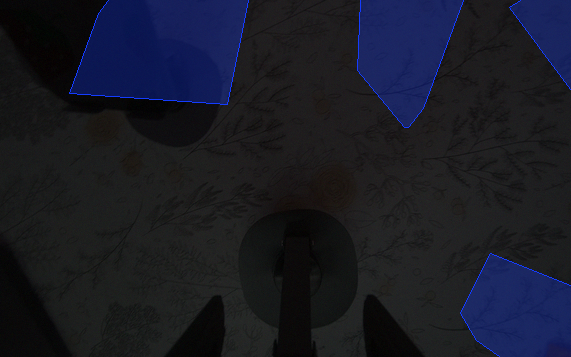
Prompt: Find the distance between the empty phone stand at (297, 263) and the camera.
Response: ~0.128m.

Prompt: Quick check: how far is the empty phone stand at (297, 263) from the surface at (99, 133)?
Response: ~0.202m.

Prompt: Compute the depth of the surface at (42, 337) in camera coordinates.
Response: ~0.202m.

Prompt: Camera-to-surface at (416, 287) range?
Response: ~0.192m.

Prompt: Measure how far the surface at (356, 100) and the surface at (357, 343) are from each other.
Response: ~0.197m.

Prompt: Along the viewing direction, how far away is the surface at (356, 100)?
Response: ~0.192m.

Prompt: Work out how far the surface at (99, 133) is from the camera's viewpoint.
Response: ~0.205m.

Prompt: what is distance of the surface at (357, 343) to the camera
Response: ~0.196m.

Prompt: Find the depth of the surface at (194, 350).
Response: ~0.067m.

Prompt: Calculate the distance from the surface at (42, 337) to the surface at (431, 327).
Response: ~0.334m.

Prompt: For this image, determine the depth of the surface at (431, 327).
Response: ~0.192m.

